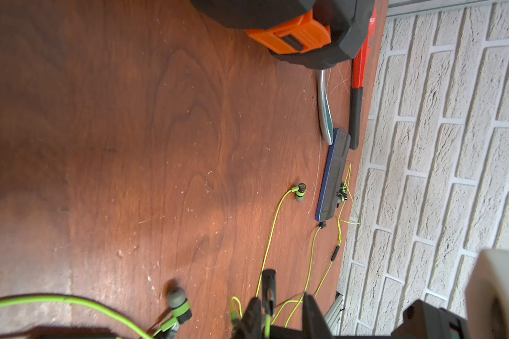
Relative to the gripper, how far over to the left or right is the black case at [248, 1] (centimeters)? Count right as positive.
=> -1.7
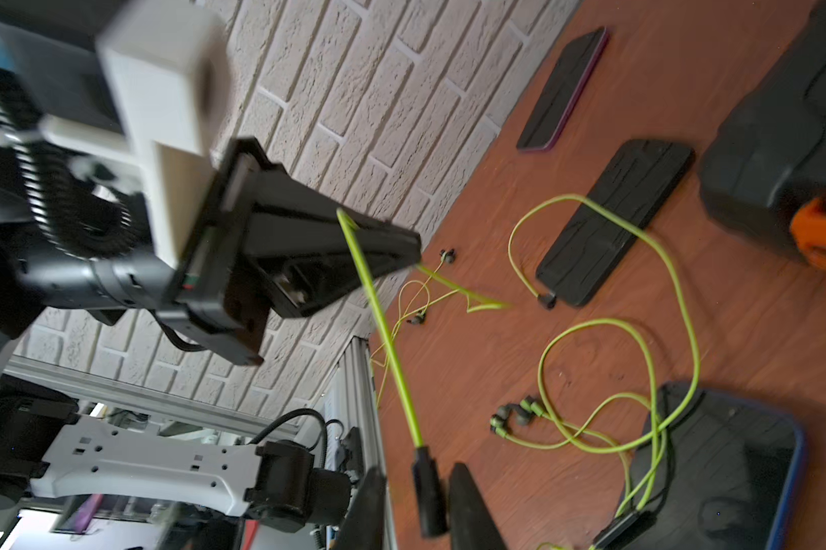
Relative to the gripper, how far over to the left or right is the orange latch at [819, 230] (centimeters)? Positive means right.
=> 16.8
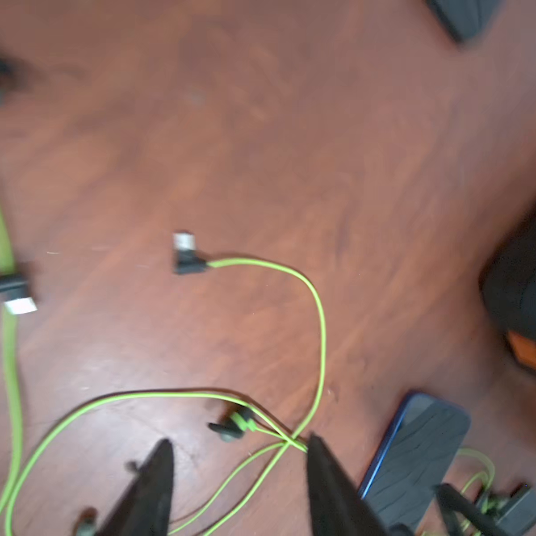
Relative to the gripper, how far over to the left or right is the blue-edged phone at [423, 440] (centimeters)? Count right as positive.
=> 16.6
